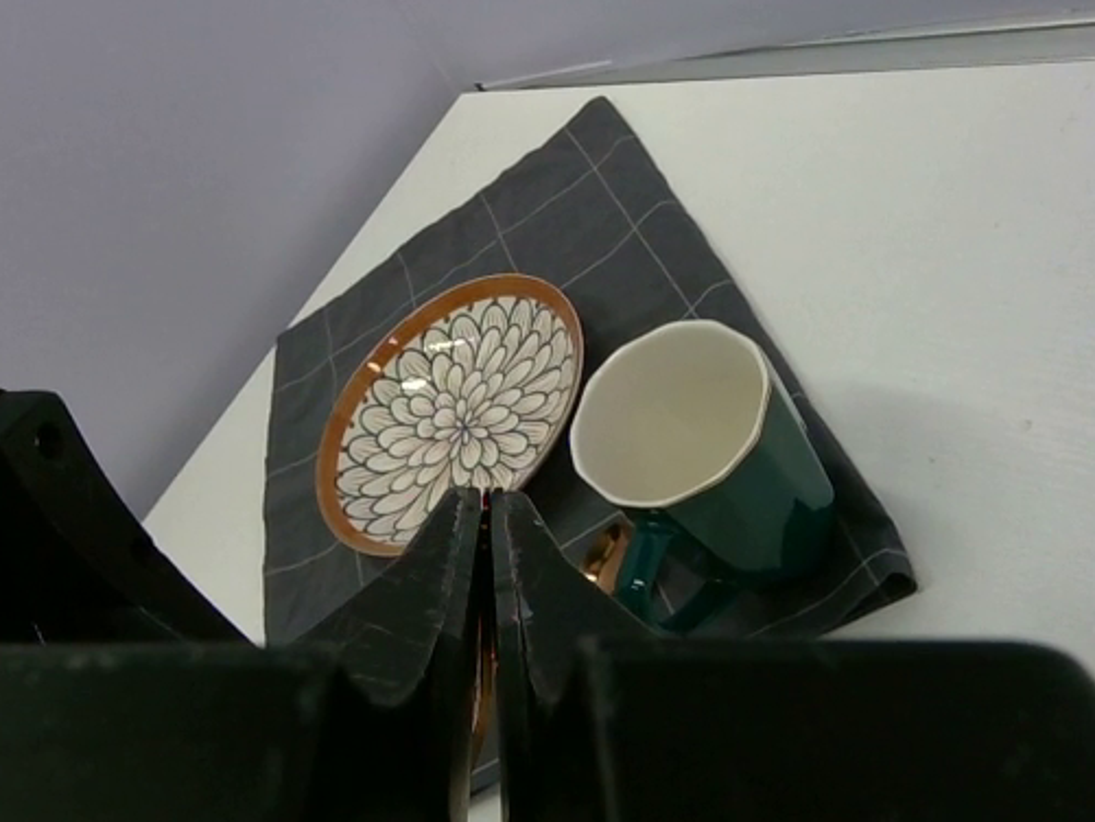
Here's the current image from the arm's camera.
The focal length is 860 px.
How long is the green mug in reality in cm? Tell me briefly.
About 11.4 cm, I think.
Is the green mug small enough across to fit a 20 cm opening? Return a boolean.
True
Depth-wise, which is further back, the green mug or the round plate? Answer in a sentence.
The round plate is more distant.
